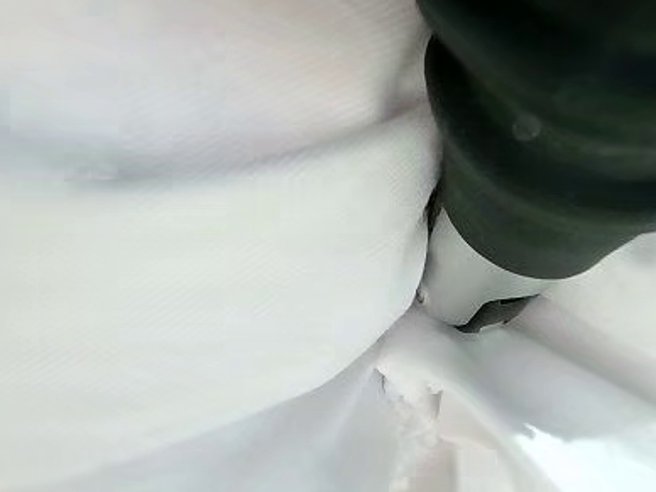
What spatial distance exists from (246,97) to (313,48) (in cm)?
1.0

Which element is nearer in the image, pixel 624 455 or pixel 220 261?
pixel 220 261

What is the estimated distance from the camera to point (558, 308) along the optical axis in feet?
0.312

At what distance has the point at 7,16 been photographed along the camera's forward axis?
2.40 inches

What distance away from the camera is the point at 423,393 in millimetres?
100

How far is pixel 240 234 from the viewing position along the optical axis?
6.8 centimetres

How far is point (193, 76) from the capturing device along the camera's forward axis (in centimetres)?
6.4

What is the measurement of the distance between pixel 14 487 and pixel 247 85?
66 mm

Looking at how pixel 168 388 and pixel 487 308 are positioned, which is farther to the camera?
pixel 487 308

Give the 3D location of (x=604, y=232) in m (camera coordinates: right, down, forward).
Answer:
(0.036, -0.002, 0.067)

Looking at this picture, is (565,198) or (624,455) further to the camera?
(624,455)

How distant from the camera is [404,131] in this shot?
67 millimetres

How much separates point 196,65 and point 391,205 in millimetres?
30

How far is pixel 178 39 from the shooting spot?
63mm

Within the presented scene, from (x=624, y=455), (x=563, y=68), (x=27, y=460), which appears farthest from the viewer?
(x=624, y=455)

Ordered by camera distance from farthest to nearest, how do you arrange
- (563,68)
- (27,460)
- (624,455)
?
(624,455)
(27,460)
(563,68)

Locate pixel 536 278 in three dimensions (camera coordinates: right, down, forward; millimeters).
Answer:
(33, 5, 82)

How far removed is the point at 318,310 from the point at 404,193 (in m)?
0.021

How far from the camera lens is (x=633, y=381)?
0.316 feet

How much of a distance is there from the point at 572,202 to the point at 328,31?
3.7 centimetres

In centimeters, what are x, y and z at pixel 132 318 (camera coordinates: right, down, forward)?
(-2.6, 1.0, 7.1)

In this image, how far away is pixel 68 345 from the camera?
0.071 metres

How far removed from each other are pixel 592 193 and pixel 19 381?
78 mm
